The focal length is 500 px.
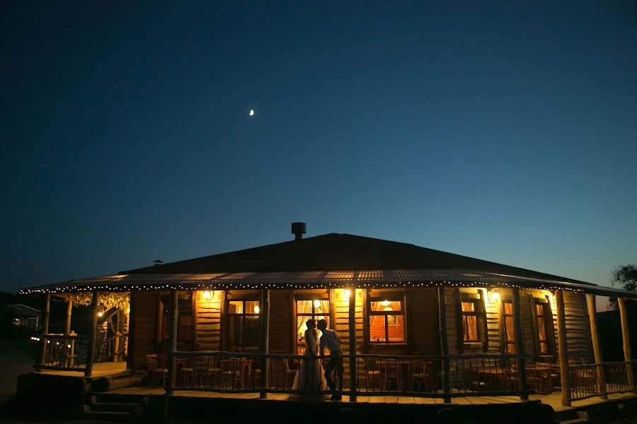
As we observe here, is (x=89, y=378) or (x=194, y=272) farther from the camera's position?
(x=194, y=272)

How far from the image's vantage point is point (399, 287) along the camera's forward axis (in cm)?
1285

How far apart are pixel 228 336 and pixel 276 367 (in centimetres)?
164

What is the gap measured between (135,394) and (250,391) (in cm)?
277

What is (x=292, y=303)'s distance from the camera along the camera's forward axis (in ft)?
44.7

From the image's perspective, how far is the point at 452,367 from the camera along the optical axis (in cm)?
1252

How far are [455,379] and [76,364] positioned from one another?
12991 millimetres

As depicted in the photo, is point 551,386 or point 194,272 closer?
point 551,386

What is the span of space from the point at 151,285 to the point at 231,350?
10.2 ft

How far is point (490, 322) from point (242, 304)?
6803 millimetres

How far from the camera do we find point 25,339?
44.9m

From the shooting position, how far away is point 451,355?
10289 mm

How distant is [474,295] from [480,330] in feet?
3.04

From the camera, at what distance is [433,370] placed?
38.3 feet

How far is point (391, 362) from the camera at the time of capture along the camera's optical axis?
12.3 metres

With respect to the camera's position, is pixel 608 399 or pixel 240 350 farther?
pixel 240 350

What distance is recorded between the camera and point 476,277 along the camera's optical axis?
10.9 m

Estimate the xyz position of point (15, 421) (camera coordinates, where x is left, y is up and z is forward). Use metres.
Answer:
(6.56, -4.55, 10.91)

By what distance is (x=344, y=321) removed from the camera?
1323 centimetres

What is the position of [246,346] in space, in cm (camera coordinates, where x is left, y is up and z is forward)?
(197, -370, 1381)

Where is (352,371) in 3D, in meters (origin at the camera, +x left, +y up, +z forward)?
(-0.71, -3.37, 10.61)
